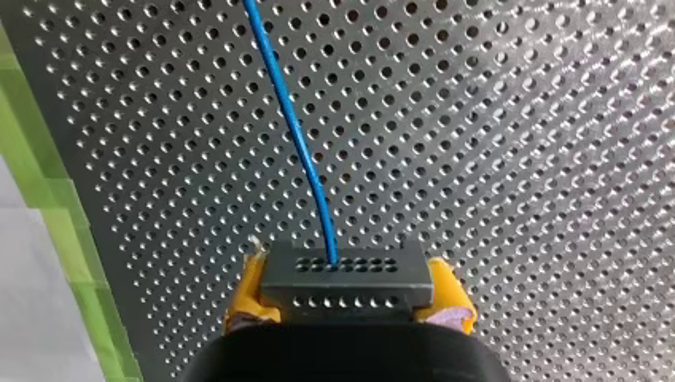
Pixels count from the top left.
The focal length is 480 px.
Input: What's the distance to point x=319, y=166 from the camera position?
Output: 15.2 in
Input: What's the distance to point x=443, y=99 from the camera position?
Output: 13.9 in
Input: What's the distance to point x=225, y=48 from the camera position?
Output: 13.7 in
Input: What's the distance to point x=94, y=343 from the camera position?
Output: 19.7 in
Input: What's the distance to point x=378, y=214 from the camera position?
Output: 15.9 in
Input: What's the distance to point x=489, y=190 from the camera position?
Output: 15.2 in
